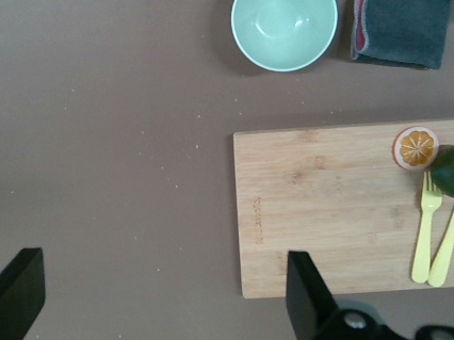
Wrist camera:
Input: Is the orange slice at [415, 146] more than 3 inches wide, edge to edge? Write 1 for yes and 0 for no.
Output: 0
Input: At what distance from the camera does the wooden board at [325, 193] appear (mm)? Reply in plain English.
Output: The wooden board at [325, 193] is at a depth of 545 millimetres.
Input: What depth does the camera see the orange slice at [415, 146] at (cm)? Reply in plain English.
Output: The orange slice at [415, 146] appears at a camera distance of 52.6 centimetres.
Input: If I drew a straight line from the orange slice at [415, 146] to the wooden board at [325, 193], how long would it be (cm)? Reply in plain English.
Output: In the real scene, the orange slice at [415, 146] and the wooden board at [325, 193] are separated by 12.8 centimetres, point to point.
